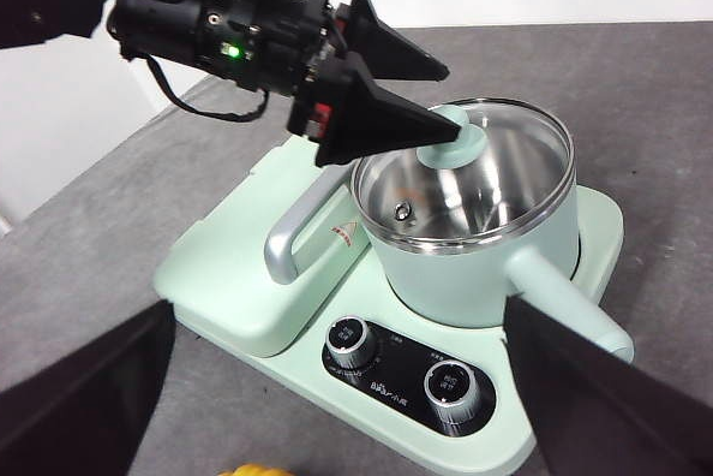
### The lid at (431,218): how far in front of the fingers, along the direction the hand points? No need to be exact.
approx. 23 centimetres

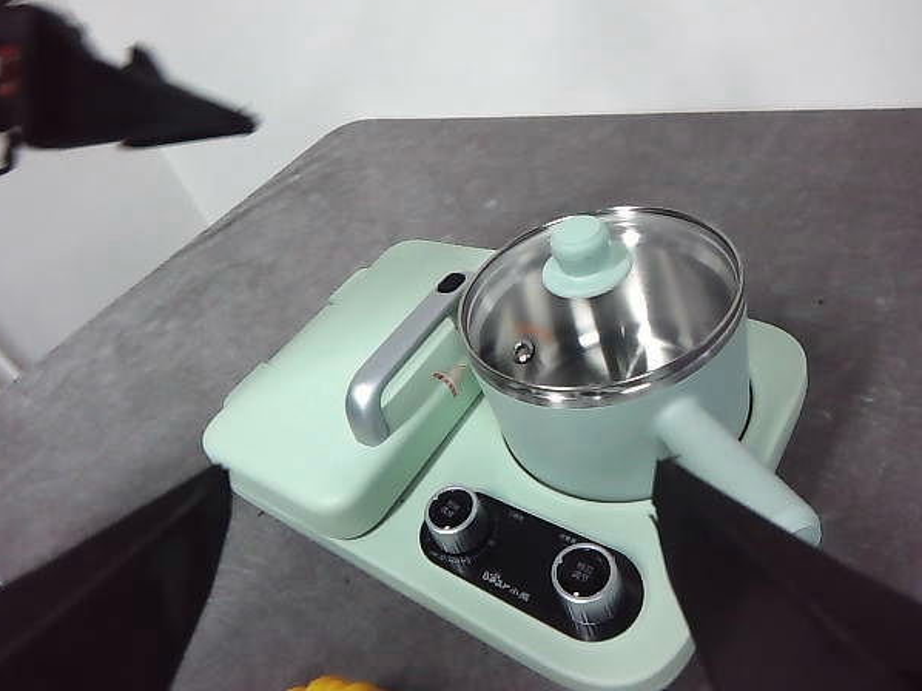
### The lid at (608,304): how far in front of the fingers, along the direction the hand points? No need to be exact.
approx. 24 centimetres

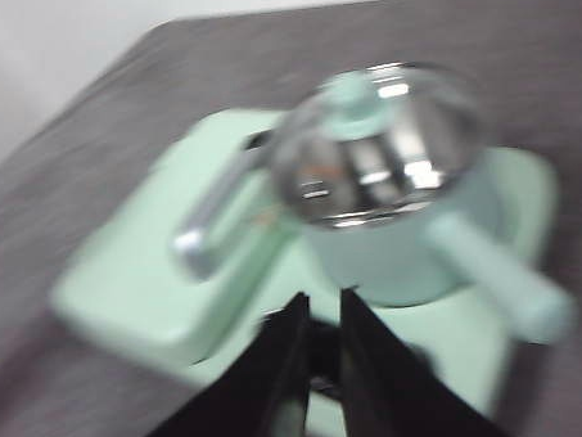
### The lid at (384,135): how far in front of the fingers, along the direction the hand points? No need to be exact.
approx. 25 centimetres

